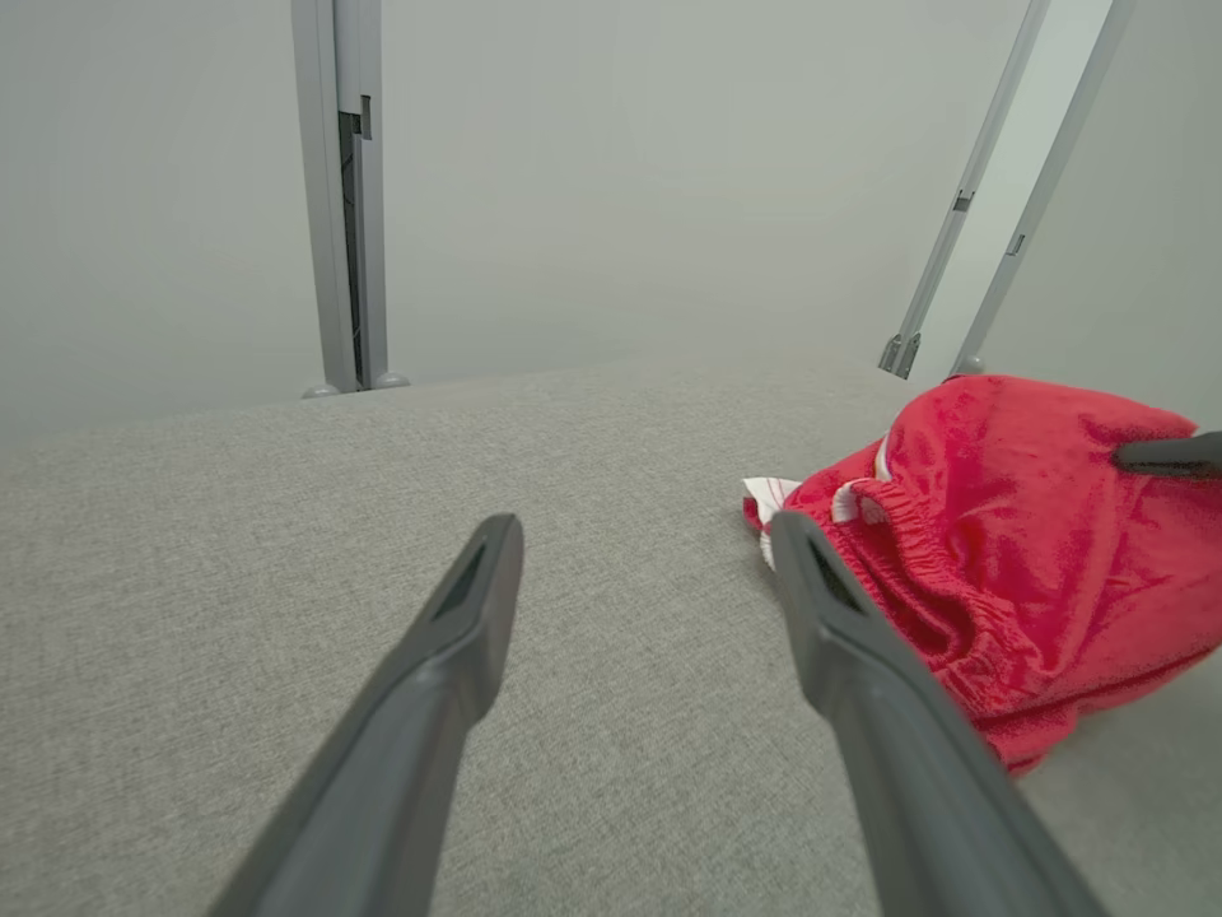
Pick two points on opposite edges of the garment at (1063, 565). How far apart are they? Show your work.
True size ≈ 13.9 cm
Endpoints: (936, 389), (1153, 688)
Apparent size = sqrt((1153 - 936)^2 + (688 - 389)^2) = 369 px
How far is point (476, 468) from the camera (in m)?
0.307
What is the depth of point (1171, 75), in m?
0.771
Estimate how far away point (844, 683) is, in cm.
7.5
